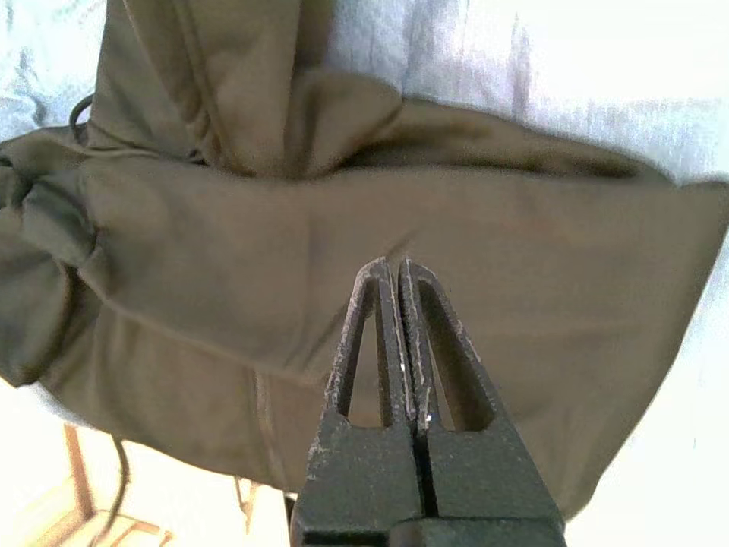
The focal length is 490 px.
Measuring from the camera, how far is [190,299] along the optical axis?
0.425 metres

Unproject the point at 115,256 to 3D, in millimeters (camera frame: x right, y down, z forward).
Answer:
(-223, -15, 429)

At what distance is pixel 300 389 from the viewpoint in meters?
0.416

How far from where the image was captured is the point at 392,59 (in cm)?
32.1

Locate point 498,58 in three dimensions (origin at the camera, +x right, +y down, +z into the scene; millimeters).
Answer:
(81, -131, 300)

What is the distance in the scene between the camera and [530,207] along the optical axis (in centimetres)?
29.1

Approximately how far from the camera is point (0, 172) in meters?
0.449

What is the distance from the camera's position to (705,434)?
31.2 centimetres

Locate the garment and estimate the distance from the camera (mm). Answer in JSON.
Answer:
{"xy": [293, 250], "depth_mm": 376}

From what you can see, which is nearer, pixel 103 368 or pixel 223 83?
pixel 223 83

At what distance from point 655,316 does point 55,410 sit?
0.575 metres

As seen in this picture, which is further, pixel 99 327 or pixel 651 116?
pixel 99 327

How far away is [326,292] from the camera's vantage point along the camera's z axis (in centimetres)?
37.0

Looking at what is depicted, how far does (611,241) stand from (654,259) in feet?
0.079

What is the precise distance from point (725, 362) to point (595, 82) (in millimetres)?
186

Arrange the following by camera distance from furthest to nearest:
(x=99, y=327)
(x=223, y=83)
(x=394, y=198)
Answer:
(x=99, y=327) > (x=394, y=198) > (x=223, y=83)

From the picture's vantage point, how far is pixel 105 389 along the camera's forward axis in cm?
49.6

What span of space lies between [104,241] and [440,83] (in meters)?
0.316
